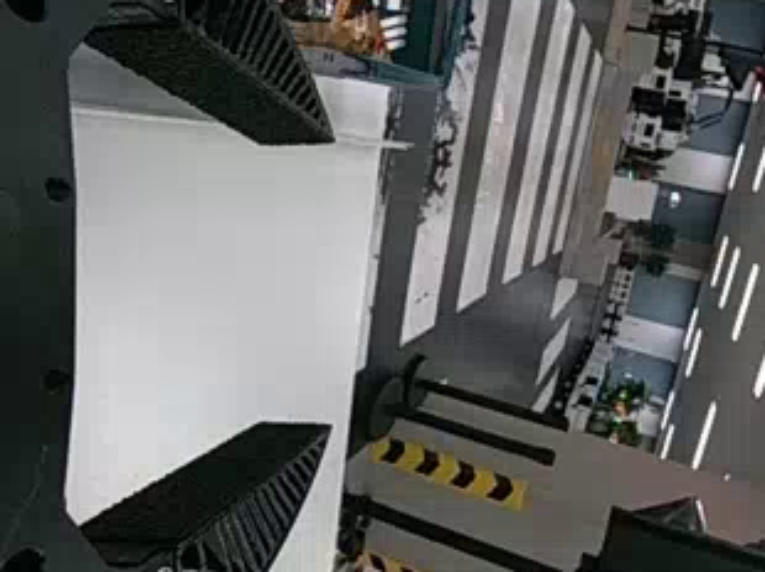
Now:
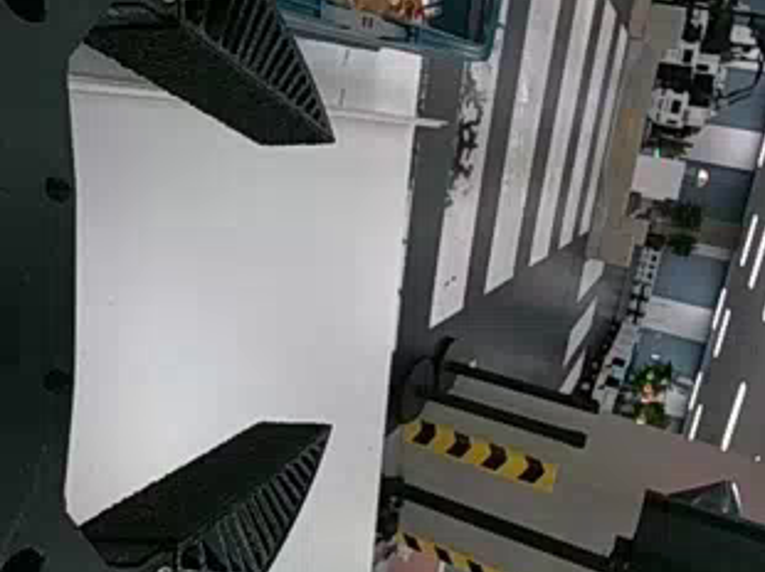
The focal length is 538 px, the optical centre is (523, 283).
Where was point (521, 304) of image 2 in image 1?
[494, 322]
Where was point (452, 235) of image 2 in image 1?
[425, 252]
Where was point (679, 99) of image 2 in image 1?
[653, 123]
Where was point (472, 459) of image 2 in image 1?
[441, 477]
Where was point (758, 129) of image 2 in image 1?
[729, 153]
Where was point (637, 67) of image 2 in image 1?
[612, 91]
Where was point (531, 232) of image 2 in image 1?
[505, 250]
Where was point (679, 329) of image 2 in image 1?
[652, 348]
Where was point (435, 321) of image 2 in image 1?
[406, 339]
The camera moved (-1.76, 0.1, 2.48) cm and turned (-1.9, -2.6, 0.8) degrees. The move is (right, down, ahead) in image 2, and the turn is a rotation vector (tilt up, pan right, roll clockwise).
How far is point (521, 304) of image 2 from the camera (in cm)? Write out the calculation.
Same point in image 1: (494, 322)
Lens distortion: small
Corrected for the turn = (494, 322) rotated by (1.9, 2.6, -0.8) degrees = (519, 304)
Shift in x = 519 - 521 = -2 px, too small to triangulate
Estimated depth ≈ 438.0 cm
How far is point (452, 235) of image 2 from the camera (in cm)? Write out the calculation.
Same point in image 1: (425, 252)
Lens distortion: small
Corrected for the turn = (425, 252) rotated by (1.9, 2.6, -0.8) degrees = (449, 236)
Shift in x = 449 - 452 = -3 px, too small to triangulate
Estimated depth ≈ 270.3 cm
